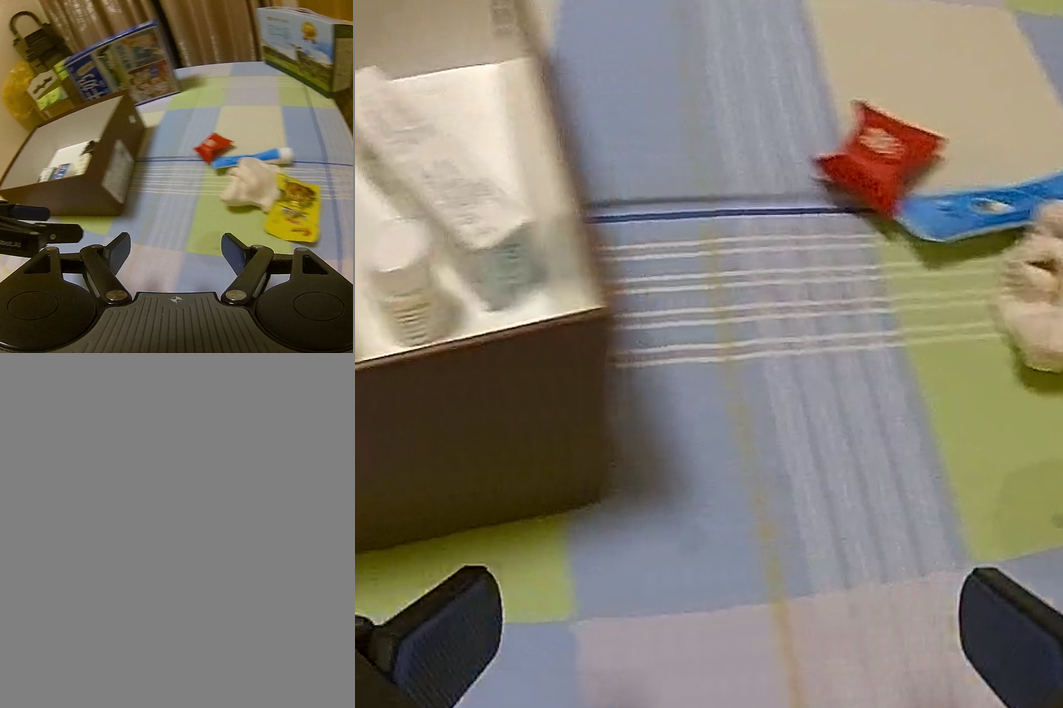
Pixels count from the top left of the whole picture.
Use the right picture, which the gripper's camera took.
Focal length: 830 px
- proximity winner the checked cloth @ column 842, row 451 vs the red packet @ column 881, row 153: the checked cloth
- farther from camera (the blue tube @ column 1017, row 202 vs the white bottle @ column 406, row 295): the blue tube
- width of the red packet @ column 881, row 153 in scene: 4.0 cm
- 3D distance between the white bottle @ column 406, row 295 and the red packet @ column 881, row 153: 21.6 cm
